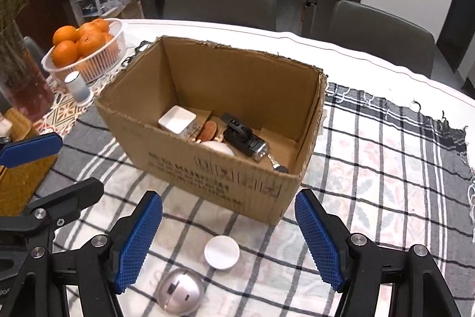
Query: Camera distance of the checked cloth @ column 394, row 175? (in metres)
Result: Approx. 0.314 m.
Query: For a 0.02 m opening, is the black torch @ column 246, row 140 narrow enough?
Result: No.
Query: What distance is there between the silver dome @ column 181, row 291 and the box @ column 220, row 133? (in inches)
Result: Approx. 9.4 in.
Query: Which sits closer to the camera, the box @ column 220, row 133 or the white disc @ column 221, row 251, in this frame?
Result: The white disc.
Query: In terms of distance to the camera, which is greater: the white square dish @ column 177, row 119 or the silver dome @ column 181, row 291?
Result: The white square dish.
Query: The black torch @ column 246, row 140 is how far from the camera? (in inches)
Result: Approx. 12.9 in.
